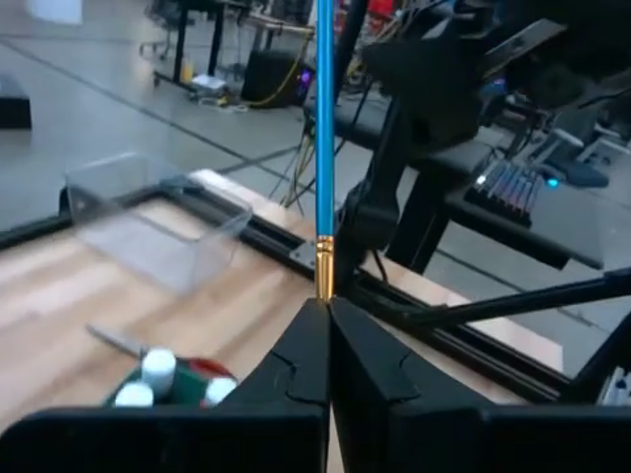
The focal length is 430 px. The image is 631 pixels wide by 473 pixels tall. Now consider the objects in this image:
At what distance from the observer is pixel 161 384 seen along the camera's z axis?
1.088 ft

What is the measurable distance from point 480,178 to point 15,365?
105.3 cm

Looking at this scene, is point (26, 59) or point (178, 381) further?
point (26, 59)

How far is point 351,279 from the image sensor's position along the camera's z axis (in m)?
0.676

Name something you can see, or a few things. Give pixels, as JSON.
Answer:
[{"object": "blue brush", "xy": [322, 132]}]

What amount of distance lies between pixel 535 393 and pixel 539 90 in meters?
0.496

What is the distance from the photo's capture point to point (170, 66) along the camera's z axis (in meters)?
4.925

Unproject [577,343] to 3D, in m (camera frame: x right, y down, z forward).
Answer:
(1.361, 0.559, 2.287)

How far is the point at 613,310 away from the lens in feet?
8.928

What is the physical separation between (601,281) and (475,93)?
15.47 inches

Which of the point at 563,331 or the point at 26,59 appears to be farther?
the point at 26,59

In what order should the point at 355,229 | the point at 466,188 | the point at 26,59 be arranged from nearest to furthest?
the point at 355,229
the point at 466,188
the point at 26,59

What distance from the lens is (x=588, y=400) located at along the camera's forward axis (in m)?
0.547

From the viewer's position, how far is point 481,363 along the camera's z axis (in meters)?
0.603

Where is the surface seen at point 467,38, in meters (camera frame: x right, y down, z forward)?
(0.078, -0.102, 0.224)

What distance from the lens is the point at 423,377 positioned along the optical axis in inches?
2.61

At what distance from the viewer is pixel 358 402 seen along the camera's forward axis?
7.4 centimetres

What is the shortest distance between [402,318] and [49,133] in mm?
3058
